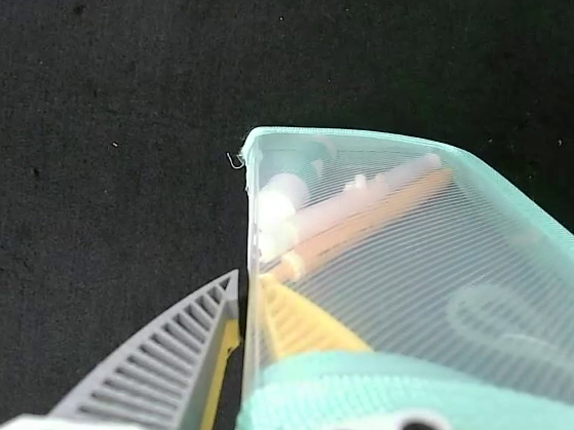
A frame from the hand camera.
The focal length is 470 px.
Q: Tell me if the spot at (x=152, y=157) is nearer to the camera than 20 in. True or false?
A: True.
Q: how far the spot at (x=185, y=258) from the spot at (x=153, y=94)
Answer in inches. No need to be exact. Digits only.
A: 3
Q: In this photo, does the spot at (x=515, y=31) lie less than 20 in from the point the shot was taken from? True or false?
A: True.
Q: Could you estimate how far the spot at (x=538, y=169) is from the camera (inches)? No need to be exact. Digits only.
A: 10
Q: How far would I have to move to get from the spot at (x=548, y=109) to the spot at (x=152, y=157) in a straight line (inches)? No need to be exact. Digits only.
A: 8
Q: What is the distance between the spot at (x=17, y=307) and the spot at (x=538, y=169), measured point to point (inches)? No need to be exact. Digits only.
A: 11
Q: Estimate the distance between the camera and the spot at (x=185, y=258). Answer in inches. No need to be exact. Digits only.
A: 10
